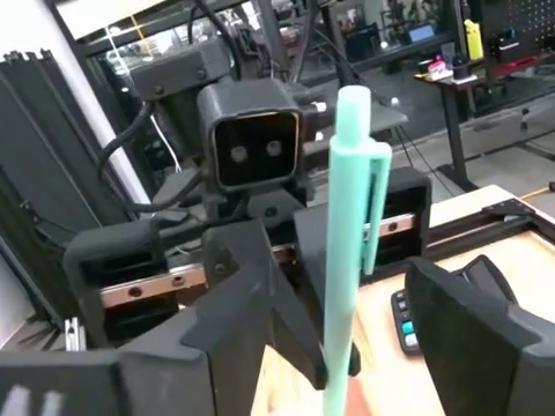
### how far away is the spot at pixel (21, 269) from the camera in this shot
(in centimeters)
269.6

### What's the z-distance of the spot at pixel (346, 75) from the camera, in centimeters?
149.4

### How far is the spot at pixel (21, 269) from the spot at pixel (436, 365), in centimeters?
318.9

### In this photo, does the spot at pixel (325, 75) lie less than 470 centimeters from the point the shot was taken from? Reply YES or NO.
YES

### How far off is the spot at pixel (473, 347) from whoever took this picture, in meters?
0.067

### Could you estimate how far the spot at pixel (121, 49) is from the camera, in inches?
132.1

